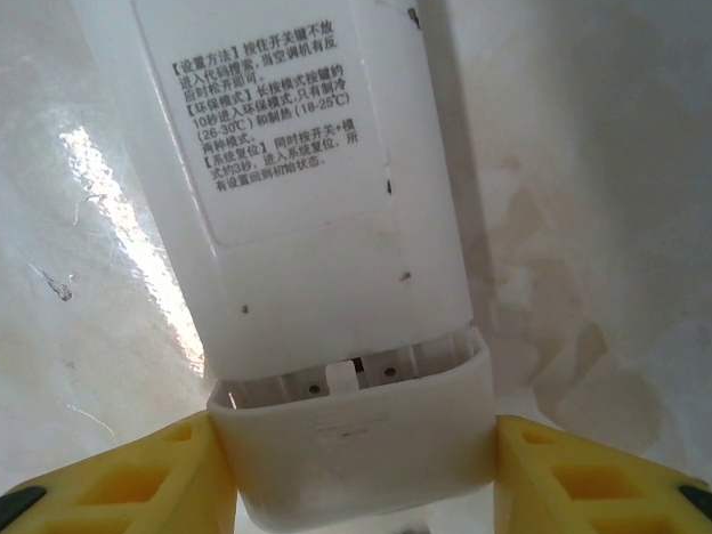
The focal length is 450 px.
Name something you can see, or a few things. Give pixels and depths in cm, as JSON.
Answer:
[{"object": "white plastic remote control", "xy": [321, 163], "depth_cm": 7.3}]

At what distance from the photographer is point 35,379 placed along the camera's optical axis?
0.337 ft

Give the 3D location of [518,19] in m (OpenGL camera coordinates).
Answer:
(0.030, 0.046, -0.084)

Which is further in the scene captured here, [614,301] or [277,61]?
[614,301]

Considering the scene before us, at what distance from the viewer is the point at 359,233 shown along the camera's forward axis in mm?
76

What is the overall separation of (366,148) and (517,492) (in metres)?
0.064

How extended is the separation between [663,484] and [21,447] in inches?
5.29

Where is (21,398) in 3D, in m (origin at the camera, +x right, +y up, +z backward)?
(-0.079, -0.031, -0.104)

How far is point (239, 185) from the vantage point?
0.074m

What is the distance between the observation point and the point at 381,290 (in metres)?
0.079

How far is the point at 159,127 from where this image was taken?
7.1 cm

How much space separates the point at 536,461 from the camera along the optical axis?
0.072 m

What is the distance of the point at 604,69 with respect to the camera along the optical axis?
8.6 cm

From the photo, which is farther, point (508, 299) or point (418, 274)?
point (508, 299)

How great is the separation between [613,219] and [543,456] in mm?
52

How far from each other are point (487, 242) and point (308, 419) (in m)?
0.051

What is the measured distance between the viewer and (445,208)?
0.257ft
